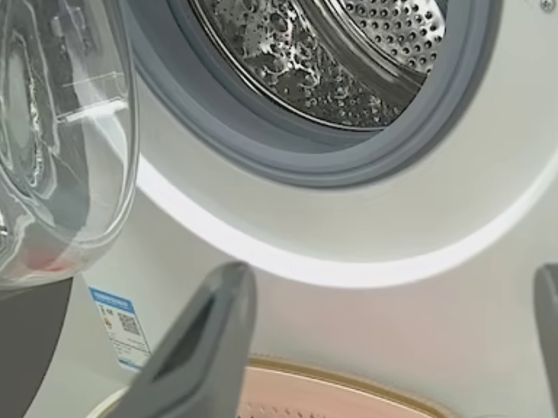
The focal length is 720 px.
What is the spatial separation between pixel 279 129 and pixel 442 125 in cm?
15.8

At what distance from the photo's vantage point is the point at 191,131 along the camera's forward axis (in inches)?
22.87

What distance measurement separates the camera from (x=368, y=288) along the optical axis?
528 mm

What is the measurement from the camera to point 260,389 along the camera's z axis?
0.619m

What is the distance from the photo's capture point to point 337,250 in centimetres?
55.5

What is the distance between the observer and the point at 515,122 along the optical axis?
0.412 metres

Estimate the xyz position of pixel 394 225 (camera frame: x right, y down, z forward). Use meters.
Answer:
(0.082, 0.012, 0.511)

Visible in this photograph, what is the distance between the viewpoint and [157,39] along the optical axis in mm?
563

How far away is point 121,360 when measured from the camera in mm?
828

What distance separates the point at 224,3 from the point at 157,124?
0.366ft

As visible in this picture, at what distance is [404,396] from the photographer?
1.794 ft

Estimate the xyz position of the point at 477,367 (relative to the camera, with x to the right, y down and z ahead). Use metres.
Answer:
(0.142, 0.115, 0.506)

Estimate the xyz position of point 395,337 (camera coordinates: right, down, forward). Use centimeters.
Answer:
(8.7, 9.8, 53.8)

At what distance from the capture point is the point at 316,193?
542mm
